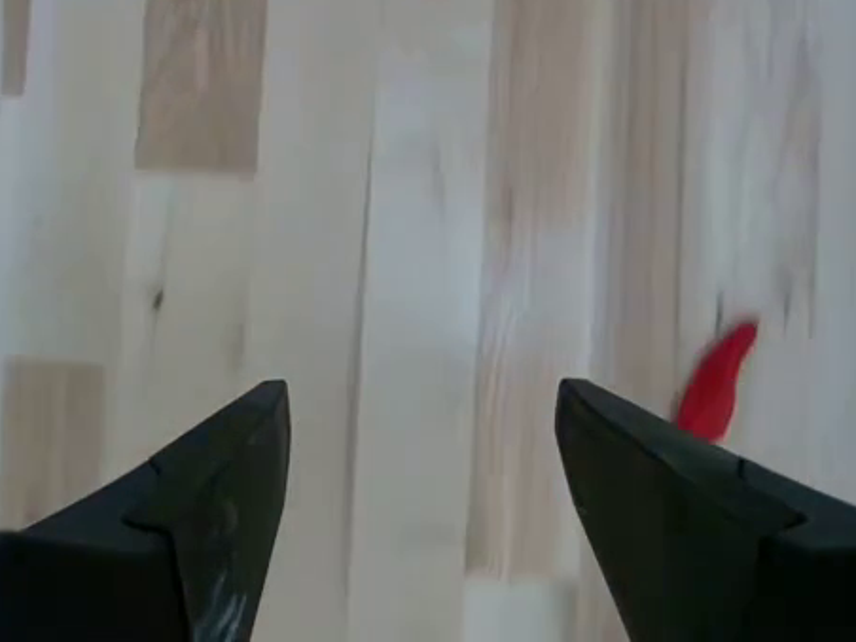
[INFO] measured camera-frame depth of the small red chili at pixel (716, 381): 22.7 cm
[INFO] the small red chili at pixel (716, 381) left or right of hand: Right
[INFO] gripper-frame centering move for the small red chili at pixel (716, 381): Right 11.9 cm, down 5.0 cm
